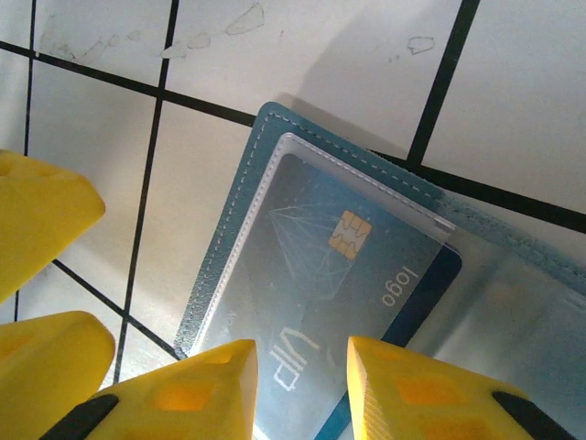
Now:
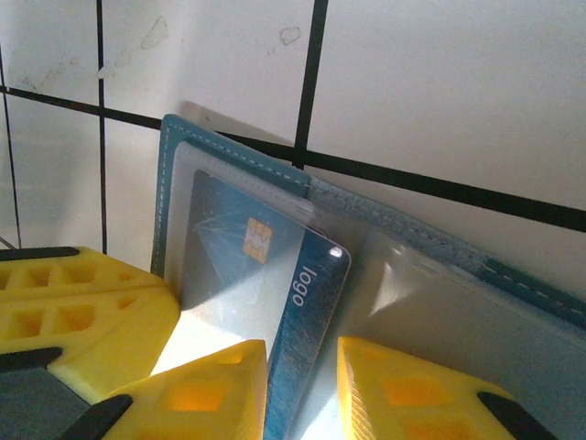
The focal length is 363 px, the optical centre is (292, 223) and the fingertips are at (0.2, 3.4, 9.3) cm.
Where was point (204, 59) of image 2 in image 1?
[307, 54]
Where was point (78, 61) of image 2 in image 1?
[138, 36]
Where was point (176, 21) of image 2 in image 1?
[277, 10]
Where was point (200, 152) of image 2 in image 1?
[297, 138]
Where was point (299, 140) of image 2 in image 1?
[414, 152]
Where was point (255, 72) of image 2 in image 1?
[369, 77]
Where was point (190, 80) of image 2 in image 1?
[285, 74]
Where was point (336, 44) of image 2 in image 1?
[477, 61]
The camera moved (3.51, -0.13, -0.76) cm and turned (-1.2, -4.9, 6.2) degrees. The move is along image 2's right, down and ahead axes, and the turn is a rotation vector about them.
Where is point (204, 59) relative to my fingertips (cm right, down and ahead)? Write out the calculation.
Same point in image 1: (307, 54)
Lens distortion: small
Corrected for the turn = (307, 54) rotated by (1.2, 4.9, -6.2) degrees = (319, 41)
Parallax in x = 319 − 204 = 115 px
Pixels from centre = 319 − 292 = 27 px
Depth = (focal length × move right − pixels from centre × move ahead) / parallax = (363 × 3.51 − 27 × (-0.76)) / 115 = (1274.13 − (-20.52)) / 115 = 1294.65 / 115 = 11.3 cm
Right of the camera = (x − centre x) × depth / focal length = (204 − 292) × 11.3 / 363 = -2.7 cm
Down from the camera = (y − centre y) × depth / focal length = (59 − 223) × 11.3 / 363 = -5.1 cm
From the fingertips = (right, down, depth) − fingertips = (-2.7, -5.1, 11.3) − (0.2, 3.4, 9.3) = (-2.9, -8.5, 2.0) cm
Is that point where the fingertips would close? no
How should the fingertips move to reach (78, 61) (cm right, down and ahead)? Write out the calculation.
Same point in image 1: (138, 36)
Lens distortion: small
Corrected for the turn = (138, 36) rotated by (1.2, 4.9, -6.2) degrees = (153, 49)
Parallax in x = 153 − 78 = 75 px
Pixels from centre = 153 − 292 = -139 px
Depth = (focal length × move right − pixels from centre × move ahead) / parallax = (363 × 3.51 − (-139) × (-0.76)) / 75 = (1274.13 − 105.64) / 75 = 1168.49 / 75 = 15.6 cm
Right of the camera ≈ -9.4 cm
Down from the camera ≈ -7.0 cm
From the fingertips = (right, down, depth) − fingertips = (-9.4, -7.0, 15.6) − (0.2, 3.4, 9.3) = (-9.6, -10.4, 6.3) cm
Is that point where the fingertips would close? no
